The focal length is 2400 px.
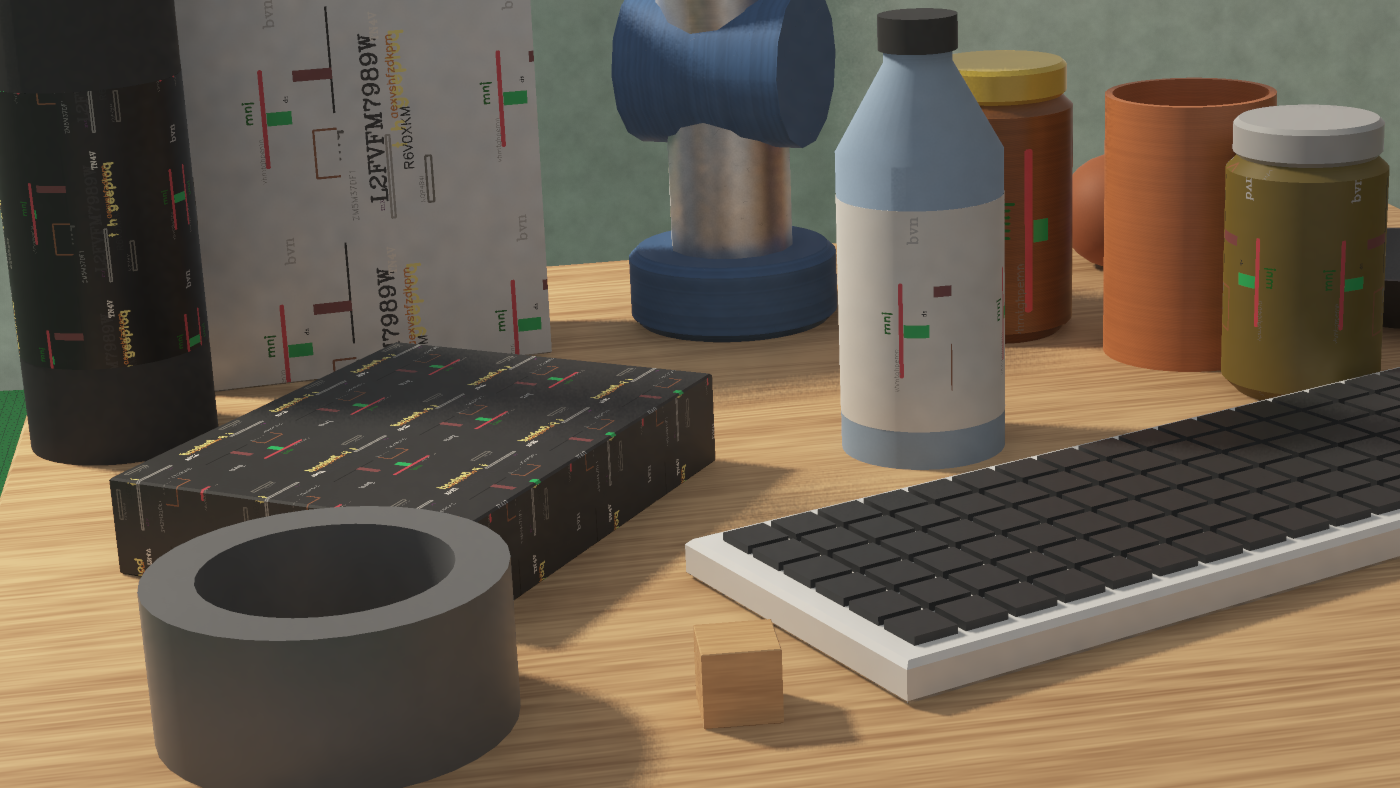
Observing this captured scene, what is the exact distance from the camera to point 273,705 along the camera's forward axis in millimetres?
659

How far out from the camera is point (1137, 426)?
955mm

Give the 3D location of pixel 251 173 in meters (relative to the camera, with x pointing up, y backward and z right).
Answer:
(0.095, -1.031, -0.192)

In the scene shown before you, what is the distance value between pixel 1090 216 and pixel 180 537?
1.714 ft

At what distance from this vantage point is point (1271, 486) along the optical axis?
0.833 metres

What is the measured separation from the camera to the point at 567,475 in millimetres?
827

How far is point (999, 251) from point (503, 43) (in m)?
0.261

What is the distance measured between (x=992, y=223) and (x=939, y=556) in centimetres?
17.0

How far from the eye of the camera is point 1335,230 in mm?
945

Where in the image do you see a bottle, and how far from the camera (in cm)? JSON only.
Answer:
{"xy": [921, 258], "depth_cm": 89.0}

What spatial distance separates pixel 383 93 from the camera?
1.037 metres

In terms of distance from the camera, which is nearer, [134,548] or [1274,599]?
[1274,599]

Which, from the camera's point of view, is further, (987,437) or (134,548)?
(987,437)

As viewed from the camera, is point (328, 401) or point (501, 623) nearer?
point (501, 623)

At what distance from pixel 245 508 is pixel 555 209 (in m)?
3.518

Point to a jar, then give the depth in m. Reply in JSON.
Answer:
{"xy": [1303, 248], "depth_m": 0.948}

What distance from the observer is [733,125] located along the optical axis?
1.080 m

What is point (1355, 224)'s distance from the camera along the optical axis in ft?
3.105

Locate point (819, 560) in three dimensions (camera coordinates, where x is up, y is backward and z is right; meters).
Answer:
(-0.054, -0.781, 0.039)
